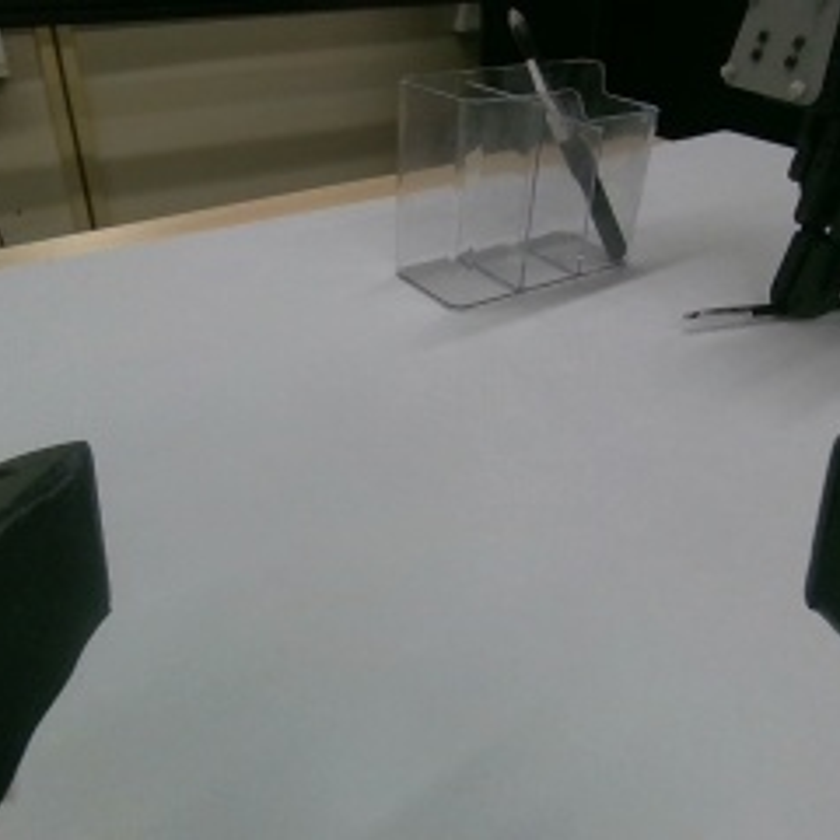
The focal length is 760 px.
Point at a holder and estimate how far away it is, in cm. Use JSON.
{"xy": [523, 152], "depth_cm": 35.1}
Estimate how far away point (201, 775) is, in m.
0.177
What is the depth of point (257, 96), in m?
1.545
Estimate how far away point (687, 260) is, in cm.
44.0
